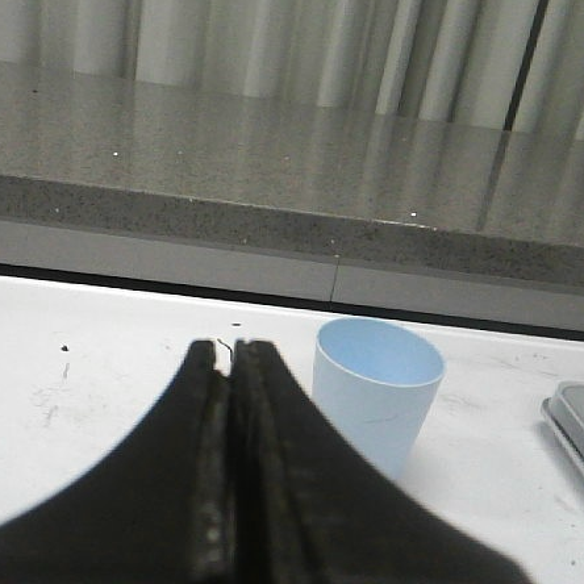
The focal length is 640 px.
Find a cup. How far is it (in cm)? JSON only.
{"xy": [375, 395], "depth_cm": 35.2}
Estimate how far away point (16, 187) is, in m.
0.56
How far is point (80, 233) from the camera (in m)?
0.58
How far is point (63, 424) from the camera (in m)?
0.41
